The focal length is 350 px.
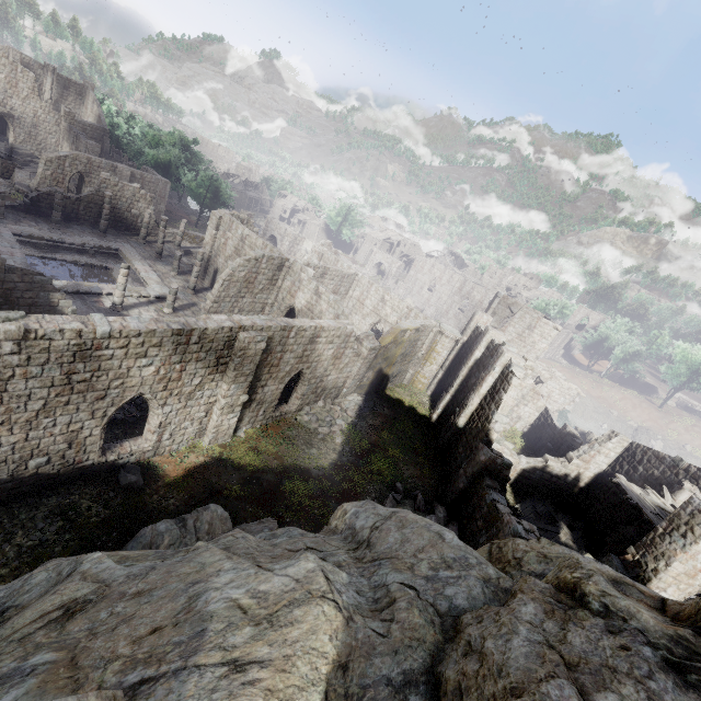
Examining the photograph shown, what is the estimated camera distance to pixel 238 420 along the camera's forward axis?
1781 centimetres

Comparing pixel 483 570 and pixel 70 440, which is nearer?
pixel 483 570

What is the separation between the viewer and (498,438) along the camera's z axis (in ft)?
74.6

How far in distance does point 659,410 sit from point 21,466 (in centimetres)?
7806

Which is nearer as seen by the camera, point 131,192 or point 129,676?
point 129,676

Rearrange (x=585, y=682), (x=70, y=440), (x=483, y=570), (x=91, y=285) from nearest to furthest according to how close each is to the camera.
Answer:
(x=585, y=682) → (x=483, y=570) → (x=70, y=440) → (x=91, y=285)

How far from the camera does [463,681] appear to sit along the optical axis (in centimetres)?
331

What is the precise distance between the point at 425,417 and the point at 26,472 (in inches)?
917

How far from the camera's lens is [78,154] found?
39.4 m

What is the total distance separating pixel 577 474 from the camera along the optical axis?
75.2 feet

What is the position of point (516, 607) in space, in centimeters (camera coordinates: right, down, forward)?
(187, 289, 394)

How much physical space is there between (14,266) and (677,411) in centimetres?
8577

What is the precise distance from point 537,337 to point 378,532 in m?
33.4

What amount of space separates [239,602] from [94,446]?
1192cm

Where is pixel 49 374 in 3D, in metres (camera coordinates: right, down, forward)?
(-8.60, 0.67, 10.03)

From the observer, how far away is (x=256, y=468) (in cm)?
1677

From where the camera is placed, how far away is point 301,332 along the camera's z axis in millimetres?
17391

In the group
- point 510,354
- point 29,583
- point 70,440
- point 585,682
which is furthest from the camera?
point 510,354

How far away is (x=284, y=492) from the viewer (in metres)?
16.1

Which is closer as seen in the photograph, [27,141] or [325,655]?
[325,655]

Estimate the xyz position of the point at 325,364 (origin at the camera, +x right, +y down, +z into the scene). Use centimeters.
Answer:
(-146, 81, 2077)

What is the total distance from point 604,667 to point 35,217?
139ft

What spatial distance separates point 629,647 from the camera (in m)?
3.24
